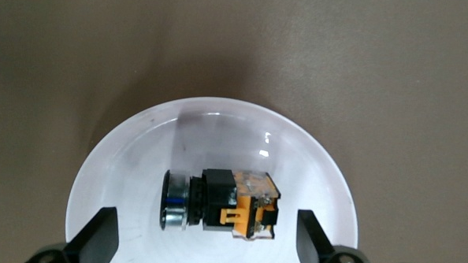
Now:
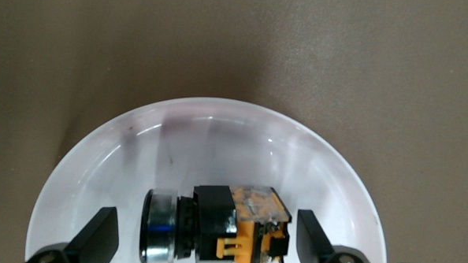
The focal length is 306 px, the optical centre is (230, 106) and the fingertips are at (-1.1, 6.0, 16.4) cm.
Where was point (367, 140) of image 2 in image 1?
[347, 136]
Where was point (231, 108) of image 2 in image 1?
[234, 106]
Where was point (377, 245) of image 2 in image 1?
[350, 222]
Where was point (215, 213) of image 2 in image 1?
[220, 190]
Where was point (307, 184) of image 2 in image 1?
[295, 170]
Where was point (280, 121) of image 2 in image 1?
[275, 118]
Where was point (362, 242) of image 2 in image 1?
[340, 221]
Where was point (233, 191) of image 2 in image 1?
[235, 174]
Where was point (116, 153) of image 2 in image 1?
[139, 141]
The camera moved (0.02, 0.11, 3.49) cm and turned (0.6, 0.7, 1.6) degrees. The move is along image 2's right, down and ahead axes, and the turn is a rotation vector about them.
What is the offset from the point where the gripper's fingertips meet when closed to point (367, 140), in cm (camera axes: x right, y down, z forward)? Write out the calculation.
In image 1: (347, 136)
Lens distortion: small
Corrected for the turn = (347, 136) rotated by (-0.6, -0.7, -1.6) degrees = (344, 136)
Parallax in x = 344 - 367 = -23 px
Pixels from centre = 344 - 230 = 114 px
Depth = (focal length * move right - pixels from centre * move ahead) / parallax = (306 * 0.02 - 114 * 3.49) / (-23) = (6.12 - 397.86) / (-23) = -391.74 / (-23) = 17.0 cm
Right of the camera = (x - centre x) * depth / focal length = (367 - 230) * 17.0 / 306 = 7.6 cm
Down from the camera = (y - centre y) * depth / focal length = (140 - 106) * 17.0 / 306 = 1.9 cm
From the fingertips = (right, down, depth) - fingertips = (7.6, 1.9, 17.0) - (-1.1, 6.0, 16.4) = (8.7, -4.1, 0.6) cm
Would the fingertips close on that exact spot? no
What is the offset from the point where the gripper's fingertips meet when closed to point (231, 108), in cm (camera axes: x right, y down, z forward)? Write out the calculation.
In image 1: (234, 106)
Lens distortion: small
Corrected for the turn = (234, 106) rotated by (-0.6, -0.7, -1.6) degrees = (230, 109)
Parallax in x = 230 - 231 = -1 px, too small to triangulate
Depth ~ 14.8 cm
Right of the camera = (x - centre x) * depth / focal length = (231 - 230) * 14.8 / 306 = 0.0 cm
Down from the camera = (y - centre y) * depth / focal length = (108 - 106) * 14.8 / 306 = 0.1 cm
From the fingertips = (right, down, depth) - fingertips = (0.0, 0.1, 14.8) - (-1.1, 6.0, 16.4) = (1.1, -5.9, -1.6) cm
Would the fingertips close on that exact spot? no
